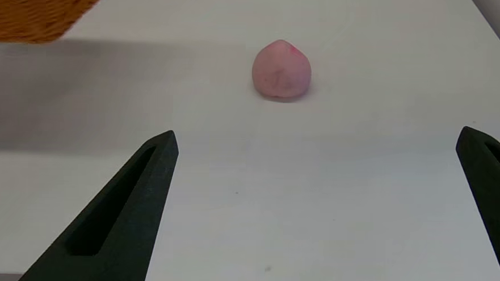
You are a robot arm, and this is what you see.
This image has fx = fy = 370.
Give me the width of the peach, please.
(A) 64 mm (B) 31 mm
A
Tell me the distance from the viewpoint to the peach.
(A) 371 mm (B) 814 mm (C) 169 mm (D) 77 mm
A
